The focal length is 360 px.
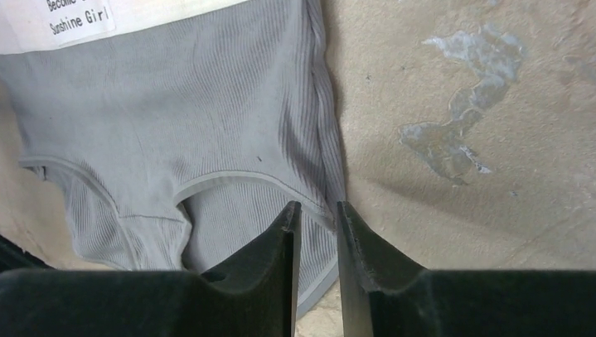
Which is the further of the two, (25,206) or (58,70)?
(25,206)

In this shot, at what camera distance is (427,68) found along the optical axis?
13.1 cm

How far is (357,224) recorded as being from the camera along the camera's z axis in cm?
11.2

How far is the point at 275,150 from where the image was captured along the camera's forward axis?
0.177m

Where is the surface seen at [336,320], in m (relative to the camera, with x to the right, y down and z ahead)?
(0.023, 0.089, 0.210)

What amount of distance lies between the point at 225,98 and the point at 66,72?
0.136 meters

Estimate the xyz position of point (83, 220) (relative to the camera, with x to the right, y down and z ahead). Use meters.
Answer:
(-0.179, 0.044, 0.312)

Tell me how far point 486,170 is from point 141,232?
24.6 cm

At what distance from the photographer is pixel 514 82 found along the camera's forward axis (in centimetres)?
11.8

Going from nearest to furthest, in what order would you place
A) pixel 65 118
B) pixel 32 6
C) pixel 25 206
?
pixel 32 6 < pixel 65 118 < pixel 25 206

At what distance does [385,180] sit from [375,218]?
2.1cm

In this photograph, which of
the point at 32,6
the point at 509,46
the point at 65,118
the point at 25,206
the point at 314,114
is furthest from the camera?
the point at 25,206

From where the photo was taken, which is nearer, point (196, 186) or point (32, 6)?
point (196, 186)

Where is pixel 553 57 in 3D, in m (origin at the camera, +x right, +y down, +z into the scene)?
(0.082, -0.036, 0.109)

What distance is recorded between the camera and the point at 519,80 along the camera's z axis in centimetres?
11.7

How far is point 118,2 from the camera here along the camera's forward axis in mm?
201

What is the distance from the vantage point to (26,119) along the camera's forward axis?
0.310 meters

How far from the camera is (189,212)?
0.244 m

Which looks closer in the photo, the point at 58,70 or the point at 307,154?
the point at 307,154

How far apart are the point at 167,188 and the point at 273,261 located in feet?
0.578

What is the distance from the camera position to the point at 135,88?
218mm

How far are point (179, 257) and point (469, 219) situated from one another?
0.197 m
